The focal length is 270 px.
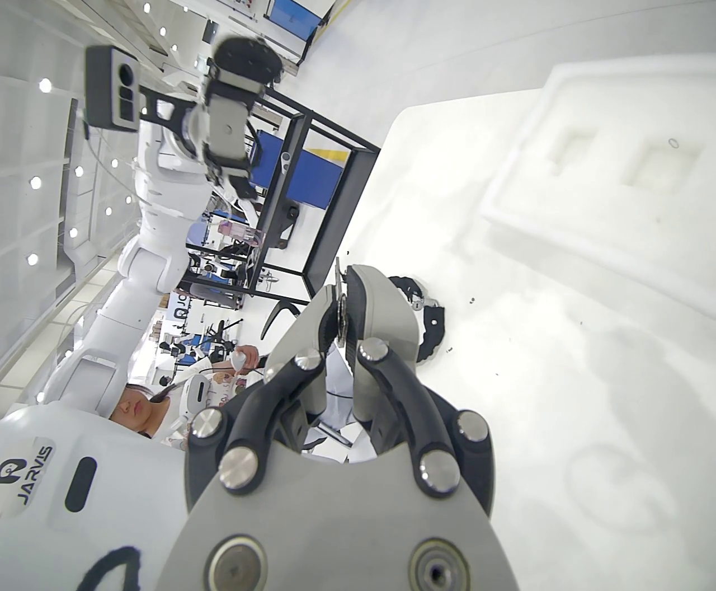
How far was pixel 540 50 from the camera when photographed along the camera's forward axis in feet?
3.272

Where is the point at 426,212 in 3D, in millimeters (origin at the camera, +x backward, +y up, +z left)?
(-510, 146, -147)

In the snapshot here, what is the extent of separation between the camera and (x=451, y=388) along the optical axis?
1.269 feet

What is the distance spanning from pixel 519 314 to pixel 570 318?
5.6 centimetres

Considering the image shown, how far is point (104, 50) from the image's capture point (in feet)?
0.638

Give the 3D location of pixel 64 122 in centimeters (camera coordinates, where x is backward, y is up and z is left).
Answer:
(-310.8, 217.6, 369.7)

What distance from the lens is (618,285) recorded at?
0.247m

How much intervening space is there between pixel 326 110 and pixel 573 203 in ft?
11.859

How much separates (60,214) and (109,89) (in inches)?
210.31

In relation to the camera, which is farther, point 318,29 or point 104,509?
point 318,29

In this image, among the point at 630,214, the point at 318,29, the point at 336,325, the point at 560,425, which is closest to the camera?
the point at 336,325

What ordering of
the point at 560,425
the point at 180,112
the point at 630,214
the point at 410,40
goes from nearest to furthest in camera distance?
the point at 630,214 < the point at 560,425 < the point at 180,112 < the point at 410,40

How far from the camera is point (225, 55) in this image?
21.9cm

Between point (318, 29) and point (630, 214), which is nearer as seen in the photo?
point (630, 214)

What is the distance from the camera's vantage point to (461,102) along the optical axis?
0.484 meters

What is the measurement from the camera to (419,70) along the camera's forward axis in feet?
5.588

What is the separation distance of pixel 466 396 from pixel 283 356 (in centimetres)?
35.3

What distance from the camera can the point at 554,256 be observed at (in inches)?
12.03

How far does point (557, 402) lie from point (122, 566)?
0.518 metres

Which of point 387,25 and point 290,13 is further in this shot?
point 290,13

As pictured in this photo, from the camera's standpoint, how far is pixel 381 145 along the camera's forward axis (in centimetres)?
191.9

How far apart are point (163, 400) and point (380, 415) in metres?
1.124

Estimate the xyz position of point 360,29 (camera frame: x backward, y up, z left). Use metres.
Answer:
(-2.870, 2.974, -0.127)
